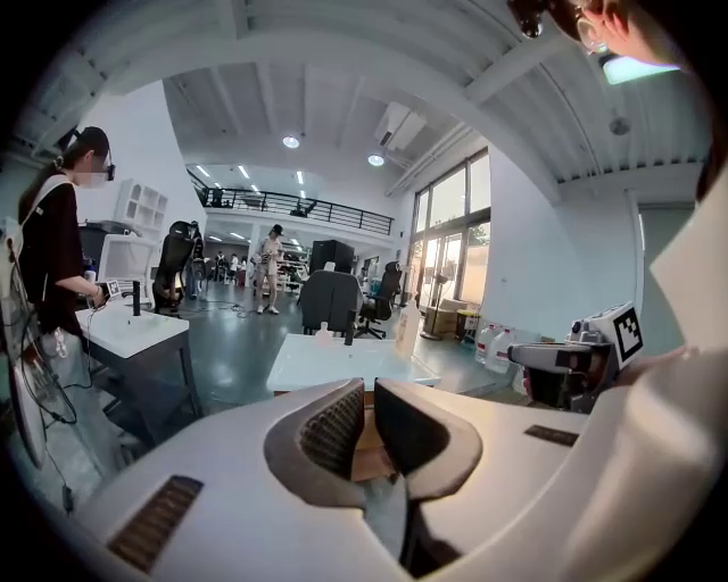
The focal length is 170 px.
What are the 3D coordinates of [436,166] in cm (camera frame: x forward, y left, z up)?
(441.3, -215.6, 394.1)

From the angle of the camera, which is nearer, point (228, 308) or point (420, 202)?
point (228, 308)

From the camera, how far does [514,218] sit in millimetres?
2225

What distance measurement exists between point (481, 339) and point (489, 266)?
148.5cm

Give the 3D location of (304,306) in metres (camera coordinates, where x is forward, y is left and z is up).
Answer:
(1.155, 0.435, -0.093)

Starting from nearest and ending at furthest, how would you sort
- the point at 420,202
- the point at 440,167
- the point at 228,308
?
the point at 228,308 → the point at 440,167 → the point at 420,202

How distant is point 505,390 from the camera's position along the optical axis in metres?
1.410

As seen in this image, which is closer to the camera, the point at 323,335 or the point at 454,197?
the point at 323,335

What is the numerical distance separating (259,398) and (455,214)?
5102 millimetres

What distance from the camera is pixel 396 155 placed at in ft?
16.048

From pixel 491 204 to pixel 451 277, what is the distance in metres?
1.862

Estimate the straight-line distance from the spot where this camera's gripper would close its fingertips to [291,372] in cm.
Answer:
53.9

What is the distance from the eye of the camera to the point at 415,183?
5.525 m

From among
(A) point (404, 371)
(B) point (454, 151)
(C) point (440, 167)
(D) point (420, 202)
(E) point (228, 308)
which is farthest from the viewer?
(D) point (420, 202)

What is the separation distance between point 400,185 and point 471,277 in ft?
14.765

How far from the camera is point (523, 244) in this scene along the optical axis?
2089 millimetres

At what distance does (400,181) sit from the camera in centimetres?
551.8

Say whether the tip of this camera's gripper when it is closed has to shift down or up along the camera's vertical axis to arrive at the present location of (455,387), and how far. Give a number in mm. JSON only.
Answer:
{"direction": "down", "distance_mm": 819}

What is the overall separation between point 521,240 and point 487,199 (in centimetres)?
151.8

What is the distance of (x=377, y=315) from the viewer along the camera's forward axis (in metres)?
2.232

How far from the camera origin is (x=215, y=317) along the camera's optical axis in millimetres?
2082

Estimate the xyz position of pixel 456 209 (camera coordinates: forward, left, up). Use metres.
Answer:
(3.941, -2.352, 2.188)

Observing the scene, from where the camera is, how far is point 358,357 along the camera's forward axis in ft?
2.463

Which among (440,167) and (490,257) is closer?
(490,257)

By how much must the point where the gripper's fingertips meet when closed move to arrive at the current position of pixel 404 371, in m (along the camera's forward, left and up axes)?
(0.560, -0.148, -0.272)

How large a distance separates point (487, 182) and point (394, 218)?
13.016 feet

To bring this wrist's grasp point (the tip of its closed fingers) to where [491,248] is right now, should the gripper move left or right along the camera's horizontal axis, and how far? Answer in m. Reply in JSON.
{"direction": "right", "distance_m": 2.271}
